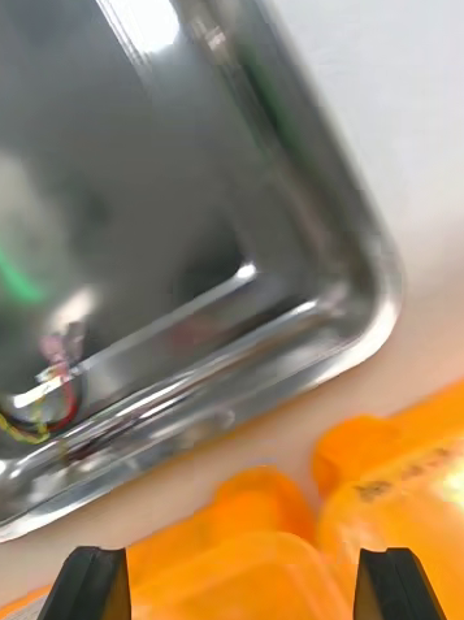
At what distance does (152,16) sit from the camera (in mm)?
229

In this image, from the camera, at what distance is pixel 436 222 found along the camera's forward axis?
0.246 m

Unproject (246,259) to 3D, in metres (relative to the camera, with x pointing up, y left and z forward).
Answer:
(0.025, -0.007, 0.250)

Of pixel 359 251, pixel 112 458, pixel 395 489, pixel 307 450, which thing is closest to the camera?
pixel 395 489

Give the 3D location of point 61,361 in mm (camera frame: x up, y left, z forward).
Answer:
(-27, 87, 263)

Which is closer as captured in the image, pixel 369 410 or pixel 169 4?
pixel 169 4

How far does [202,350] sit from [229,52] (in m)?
0.139

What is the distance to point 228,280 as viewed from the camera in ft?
0.829

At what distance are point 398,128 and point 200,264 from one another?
0.113m

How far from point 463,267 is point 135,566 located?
21.6 centimetres

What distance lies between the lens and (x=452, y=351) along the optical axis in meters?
0.259

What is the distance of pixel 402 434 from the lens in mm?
226

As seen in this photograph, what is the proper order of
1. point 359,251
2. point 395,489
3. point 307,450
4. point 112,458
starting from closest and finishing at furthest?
point 395,489 < point 359,251 < point 112,458 < point 307,450

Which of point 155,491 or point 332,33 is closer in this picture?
point 332,33

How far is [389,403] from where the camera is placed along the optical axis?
0.265m

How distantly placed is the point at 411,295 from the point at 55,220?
178 mm

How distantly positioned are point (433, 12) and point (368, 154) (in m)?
0.067

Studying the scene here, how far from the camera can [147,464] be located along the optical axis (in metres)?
0.244

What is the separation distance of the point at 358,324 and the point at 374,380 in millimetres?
47

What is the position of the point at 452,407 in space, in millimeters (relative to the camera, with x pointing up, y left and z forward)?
(-44, -99, 226)

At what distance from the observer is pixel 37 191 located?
9.69 inches

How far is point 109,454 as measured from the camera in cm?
25.2

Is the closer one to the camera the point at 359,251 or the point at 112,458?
the point at 359,251
